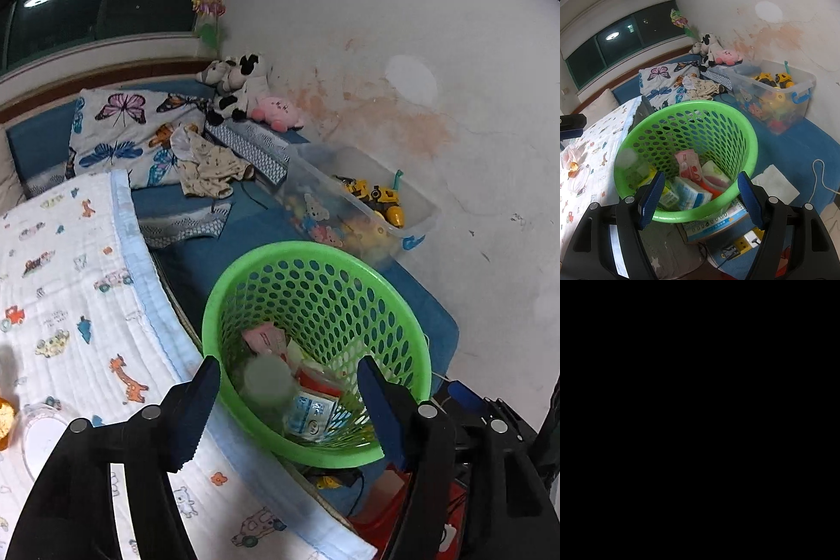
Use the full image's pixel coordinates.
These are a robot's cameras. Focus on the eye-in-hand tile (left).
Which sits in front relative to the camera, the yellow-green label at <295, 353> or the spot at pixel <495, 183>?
Between the yellow-green label at <295, 353> and the spot at pixel <495, 183>, the lens is nearest to the yellow-green label at <295, 353>.
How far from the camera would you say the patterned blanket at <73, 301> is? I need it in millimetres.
The camera is separated from the patterned blanket at <73, 301> by 229 millimetres.
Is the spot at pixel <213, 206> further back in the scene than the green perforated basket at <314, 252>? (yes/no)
Yes.
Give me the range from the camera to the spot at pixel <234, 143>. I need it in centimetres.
The spot at pixel <234, 143> is at a depth of 98.7 centimetres.
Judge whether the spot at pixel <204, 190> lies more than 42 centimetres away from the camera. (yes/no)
Yes.
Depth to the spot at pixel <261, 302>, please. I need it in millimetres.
The range from the camera to the spot at pixel <261, 302> is 383 millimetres.
